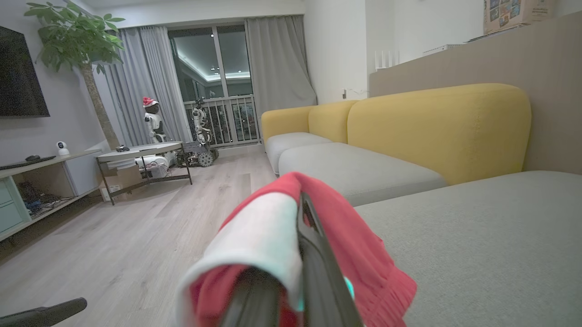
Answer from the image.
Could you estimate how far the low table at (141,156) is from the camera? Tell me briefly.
The low table at (141,156) sits about 2.14 meters away.

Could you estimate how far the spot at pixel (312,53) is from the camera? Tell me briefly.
The spot at pixel (312,53) sits about 3.65 meters away.

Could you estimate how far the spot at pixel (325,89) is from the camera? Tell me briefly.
The spot at pixel (325,89) sits about 3.32 meters away.

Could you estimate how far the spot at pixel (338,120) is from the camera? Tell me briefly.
The spot at pixel (338,120) sits about 2.07 meters away.

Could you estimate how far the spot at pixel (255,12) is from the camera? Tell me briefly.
The spot at pixel (255,12) sits about 3.64 meters away.

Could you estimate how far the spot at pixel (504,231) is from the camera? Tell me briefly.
The spot at pixel (504,231) sits about 0.48 meters away.

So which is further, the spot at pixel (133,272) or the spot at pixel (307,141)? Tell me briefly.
The spot at pixel (307,141), it's more distant.

